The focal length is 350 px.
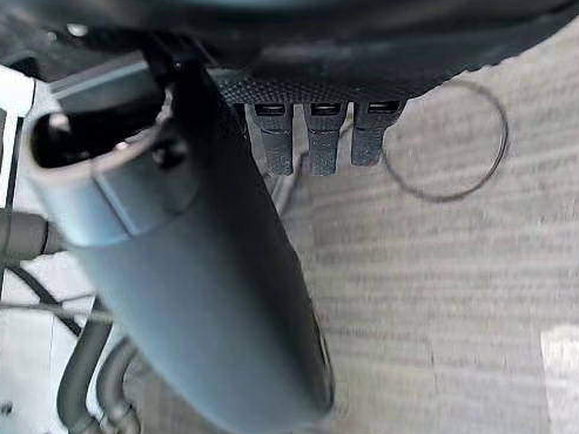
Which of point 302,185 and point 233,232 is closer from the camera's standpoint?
point 233,232

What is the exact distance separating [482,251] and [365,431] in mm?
411

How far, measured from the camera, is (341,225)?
77.0 centimetres

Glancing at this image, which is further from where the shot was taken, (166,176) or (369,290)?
(369,290)

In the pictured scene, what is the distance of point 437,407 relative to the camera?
2.026ft

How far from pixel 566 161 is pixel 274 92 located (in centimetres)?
60.5

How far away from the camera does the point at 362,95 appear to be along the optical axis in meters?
0.090

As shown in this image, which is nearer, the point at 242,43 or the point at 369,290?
the point at 242,43

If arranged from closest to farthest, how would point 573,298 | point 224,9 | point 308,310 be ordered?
point 224,9
point 308,310
point 573,298

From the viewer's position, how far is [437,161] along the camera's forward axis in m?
0.641

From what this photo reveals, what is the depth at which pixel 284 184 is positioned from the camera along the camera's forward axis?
84.4 cm

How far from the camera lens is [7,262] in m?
0.509

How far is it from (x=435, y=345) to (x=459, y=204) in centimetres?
25.0

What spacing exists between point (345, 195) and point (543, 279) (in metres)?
0.380

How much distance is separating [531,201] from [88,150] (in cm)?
63.7

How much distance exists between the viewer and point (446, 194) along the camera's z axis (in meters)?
0.626

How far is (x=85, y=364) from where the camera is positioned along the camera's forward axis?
0.602m

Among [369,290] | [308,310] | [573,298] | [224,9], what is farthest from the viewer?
[369,290]

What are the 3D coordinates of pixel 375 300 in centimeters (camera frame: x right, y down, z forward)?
(16.9, 16.6, 70.3)

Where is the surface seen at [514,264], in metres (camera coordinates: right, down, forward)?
(0.355, 0.075, 0.553)

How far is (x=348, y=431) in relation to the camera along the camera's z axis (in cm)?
72.4

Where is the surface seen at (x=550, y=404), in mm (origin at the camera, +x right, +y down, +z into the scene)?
(379, 272, 515)
